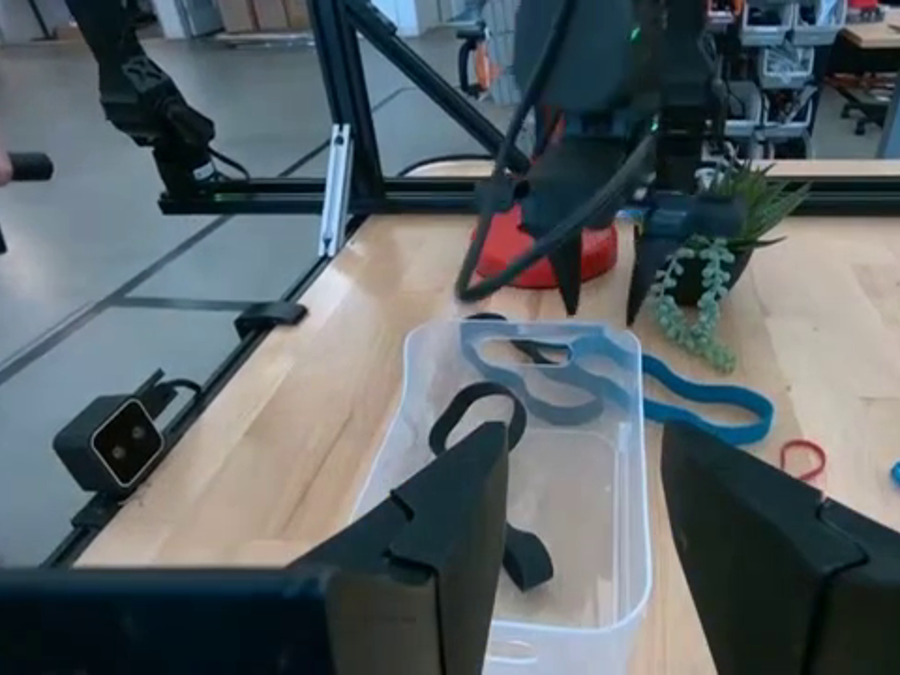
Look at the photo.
Q1. If I push the small green plant near <709, 272> from its left side, will it move away from the centre or toward the centre of the photo?
(1) toward the centre
(2) away from the centre
A1. 2

Q2. If you counted objects on each side of the photo's vertical midline, which side's count, right or left, would include the small green plant near <709, 272>?
(1) left
(2) right
A2. 2

